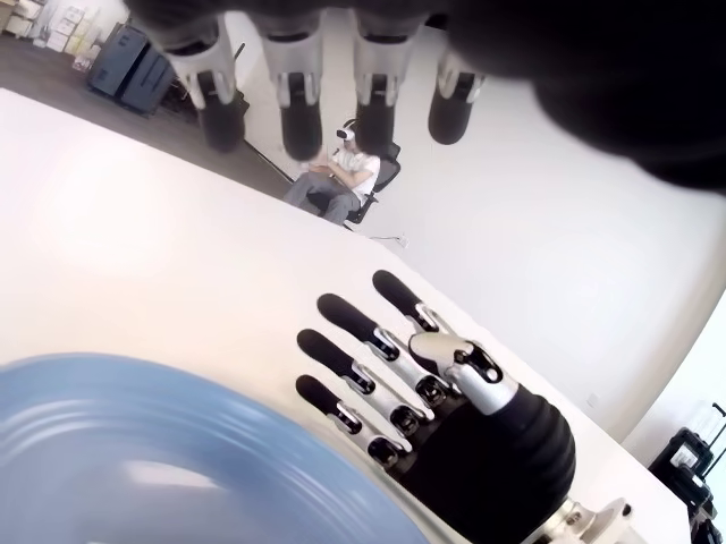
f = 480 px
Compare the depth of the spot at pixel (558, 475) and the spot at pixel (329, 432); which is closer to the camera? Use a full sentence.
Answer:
Of the spot at pixel (558, 475) and the spot at pixel (329, 432), the camera is closer to the spot at pixel (558, 475).
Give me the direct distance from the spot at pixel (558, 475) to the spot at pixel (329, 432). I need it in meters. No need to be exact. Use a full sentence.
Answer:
The spot at pixel (558, 475) and the spot at pixel (329, 432) are 0.15 m apart.
